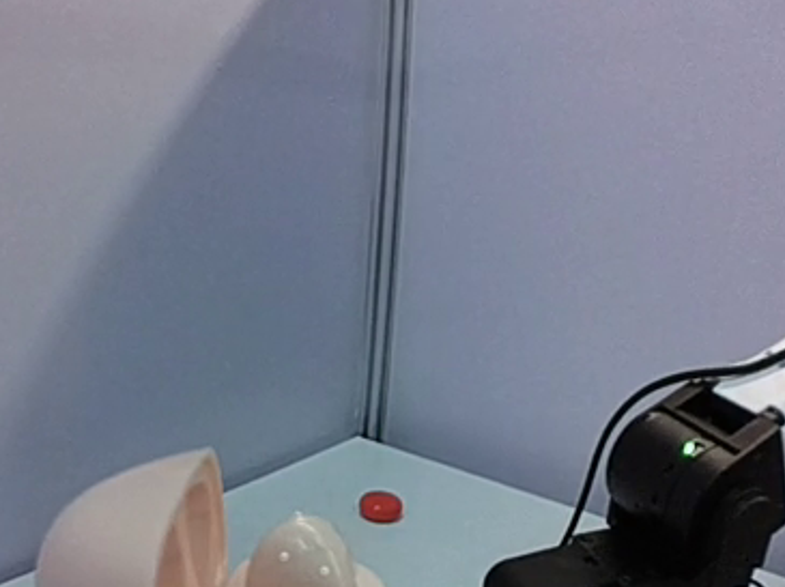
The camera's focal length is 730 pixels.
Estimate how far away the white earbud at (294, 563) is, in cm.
8.6
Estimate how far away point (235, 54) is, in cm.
72.1
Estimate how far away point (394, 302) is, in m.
1.039
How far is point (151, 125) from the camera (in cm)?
66.5
